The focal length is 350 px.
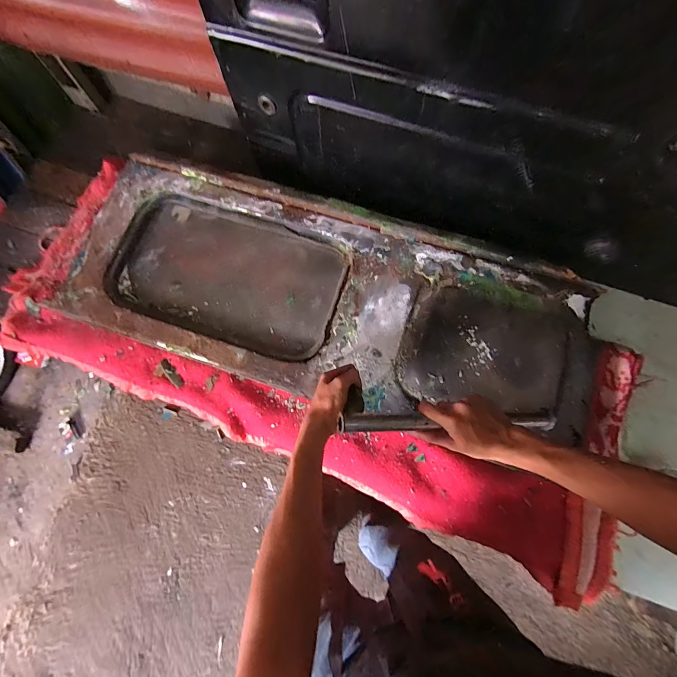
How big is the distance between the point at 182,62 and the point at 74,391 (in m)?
1.36

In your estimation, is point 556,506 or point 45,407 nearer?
point 556,506

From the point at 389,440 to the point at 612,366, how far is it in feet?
1.39

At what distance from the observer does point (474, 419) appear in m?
0.46

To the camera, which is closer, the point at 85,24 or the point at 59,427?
the point at 85,24

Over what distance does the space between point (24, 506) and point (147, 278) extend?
1318mm

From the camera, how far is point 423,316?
2.128 feet

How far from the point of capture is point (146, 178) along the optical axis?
72.2 centimetres

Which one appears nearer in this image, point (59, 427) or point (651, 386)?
point (651, 386)

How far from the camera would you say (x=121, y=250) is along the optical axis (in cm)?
69.6

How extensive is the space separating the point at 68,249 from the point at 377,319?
0.70 metres

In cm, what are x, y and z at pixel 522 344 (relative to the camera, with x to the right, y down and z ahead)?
(33.5, 1.1, 62.8)

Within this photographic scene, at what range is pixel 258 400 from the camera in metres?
0.67

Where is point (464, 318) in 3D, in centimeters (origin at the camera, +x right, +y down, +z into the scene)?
(23.4, -3.6, 64.0)

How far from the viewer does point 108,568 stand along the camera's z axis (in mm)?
1176

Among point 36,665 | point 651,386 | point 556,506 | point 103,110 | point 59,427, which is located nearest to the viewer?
point 556,506

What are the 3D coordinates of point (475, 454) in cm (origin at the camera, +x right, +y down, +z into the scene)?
(18.5, 15.7, 46.8)

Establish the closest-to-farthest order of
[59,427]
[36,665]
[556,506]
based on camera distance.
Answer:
[556,506]
[36,665]
[59,427]

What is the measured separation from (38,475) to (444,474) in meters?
1.62

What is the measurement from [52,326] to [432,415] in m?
0.78

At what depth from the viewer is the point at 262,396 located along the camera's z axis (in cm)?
67.6

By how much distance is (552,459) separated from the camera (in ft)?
1.39

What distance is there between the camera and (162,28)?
0.62m
